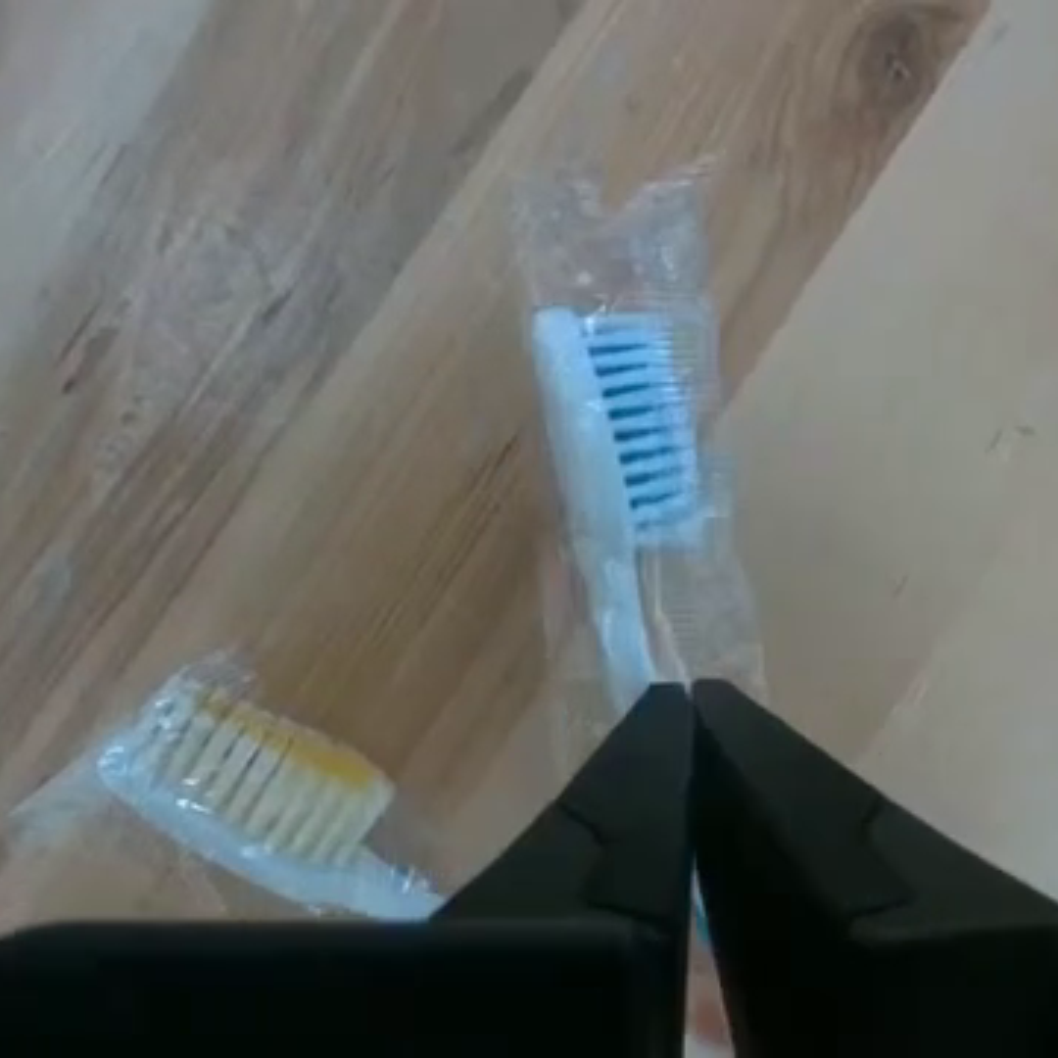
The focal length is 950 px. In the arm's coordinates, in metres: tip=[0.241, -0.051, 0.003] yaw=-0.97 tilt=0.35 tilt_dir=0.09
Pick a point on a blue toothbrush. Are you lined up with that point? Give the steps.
Blue toothbrush: at (624, 504)
Going straight down, the gripper lands at: (667, 680)
Gap right in the image ~ -0.007 m
Gap up in the image ~ 0.024 m
Image right, in the arm's axes = (cos(yaw), sin(yaw)) = (cos(-0.97), sin(-0.97)) = (0.565, -0.825)
Image up, in the arm's axes = (-sin(yaw), cos(yaw)) = (0.825, 0.565)
Move = gap right * image right + gap up * image up = -0.007 * (0.565, -0.825) + 0.024 * (0.825, 0.565) = (0.016, 0.019) m
Target = tip + move = (0.241, -0.051) + (0.016, 0.019) = (0.257, -0.032) m
Length of the move = sqrt(0.016**2 + 0.019**2) = 0.025 m
Lined up (within 0.02 m)? 0.025 >= 0.02, so no
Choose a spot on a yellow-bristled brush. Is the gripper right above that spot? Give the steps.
Yellow-bristled brush: at (263, 771)
Going straight down, the gripper lands at: (667, 680)
Gap right in the image ~ -0.050 m
Gap up in the image ~ -0.008 m
Image right, in the arm's axes = (cos(yaw), sin(yaw)) = (cos(-0.97), sin(-0.97)) = (0.565, -0.825)
Image up, in the arm's axes = (-sin(yaw), cos(yaw)) = (0.825, 0.565)
Move = gap right * image right + gap up * image up = -0.050 * (0.565, -0.825) + (-0.008) * (0.825, 0.565) = (-0.035, 0.037) m
Target = tip + move = (0.241, -0.051) + (-0.035, 0.037) = (0.206, -0.014) m
Length of the move = sqrt((-0.035)**2 + 0.037**2) = 0.051 m
Lined up (within 0.02 m)? 0.051 >= 0.02, so no
